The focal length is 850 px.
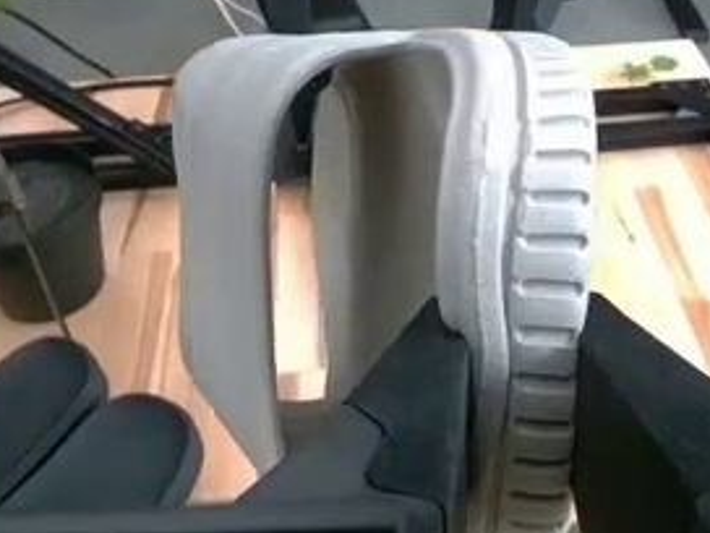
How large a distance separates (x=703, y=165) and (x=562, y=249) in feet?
2.422

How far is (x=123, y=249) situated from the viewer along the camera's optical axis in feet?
2.450

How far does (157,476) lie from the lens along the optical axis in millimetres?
493

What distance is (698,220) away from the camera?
0.711 m

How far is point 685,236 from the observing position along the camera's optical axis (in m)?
0.700

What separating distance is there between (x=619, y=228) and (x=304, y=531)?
0.719m

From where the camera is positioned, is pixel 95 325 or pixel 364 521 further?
pixel 95 325

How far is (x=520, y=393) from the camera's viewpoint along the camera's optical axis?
0.308 feet

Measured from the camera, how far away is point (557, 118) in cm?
9.6

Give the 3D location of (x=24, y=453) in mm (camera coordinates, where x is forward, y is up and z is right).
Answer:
(508, -104, -184)

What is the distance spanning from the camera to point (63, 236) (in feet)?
2.094

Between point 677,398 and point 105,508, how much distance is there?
45.0 cm

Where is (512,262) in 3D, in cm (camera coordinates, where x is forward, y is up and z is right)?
(9.3, 0.1, 1.8)

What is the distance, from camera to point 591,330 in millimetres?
92

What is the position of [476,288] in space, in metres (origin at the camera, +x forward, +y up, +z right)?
(0.092, -0.002, 0.014)

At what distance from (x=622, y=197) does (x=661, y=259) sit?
0.083 m

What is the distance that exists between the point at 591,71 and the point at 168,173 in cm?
44.9

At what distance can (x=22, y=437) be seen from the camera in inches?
20.23
